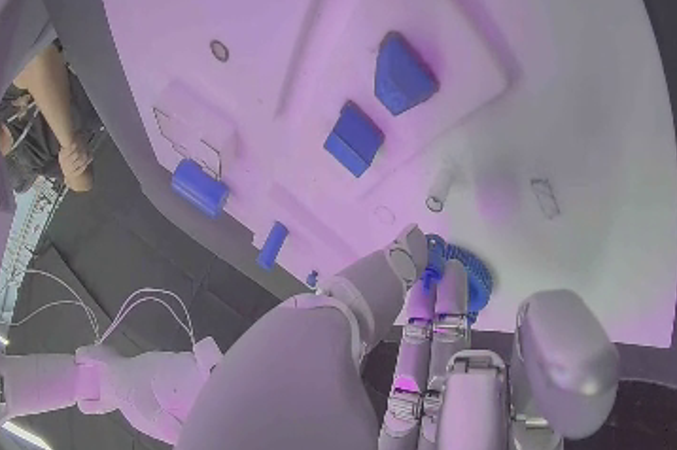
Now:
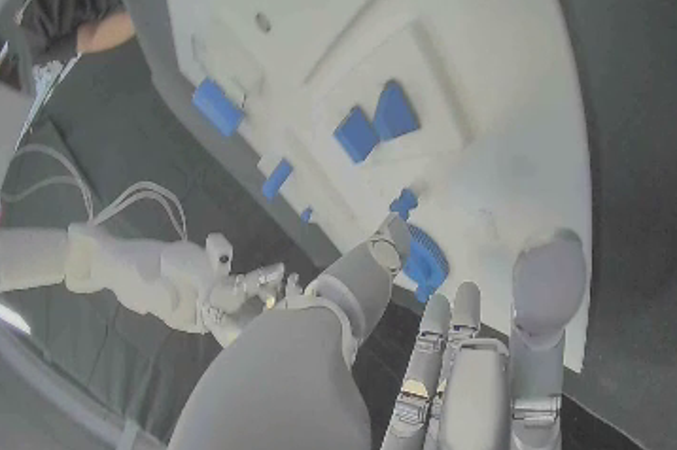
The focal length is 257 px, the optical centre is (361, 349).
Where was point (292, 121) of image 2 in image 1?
[276, 171]
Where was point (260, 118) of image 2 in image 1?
[243, 186]
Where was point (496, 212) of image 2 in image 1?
[555, 175]
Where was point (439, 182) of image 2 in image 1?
[472, 165]
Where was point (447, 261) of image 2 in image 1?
[490, 274]
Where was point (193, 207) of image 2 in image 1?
[203, 309]
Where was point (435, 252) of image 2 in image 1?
[474, 266]
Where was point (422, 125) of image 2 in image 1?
[440, 83]
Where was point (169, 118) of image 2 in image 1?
[166, 228]
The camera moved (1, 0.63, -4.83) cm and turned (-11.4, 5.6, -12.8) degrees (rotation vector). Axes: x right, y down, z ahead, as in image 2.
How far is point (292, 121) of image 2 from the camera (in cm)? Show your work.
In image 1: (276, 171)
Lens distortion: too large to triangulate
Depth by eye ≈ 19.5 cm
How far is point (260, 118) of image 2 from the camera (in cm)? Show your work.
In image 1: (243, 186)
Lens distortion: too large to triangulate
Depth by eye ≈ 23.0 cm
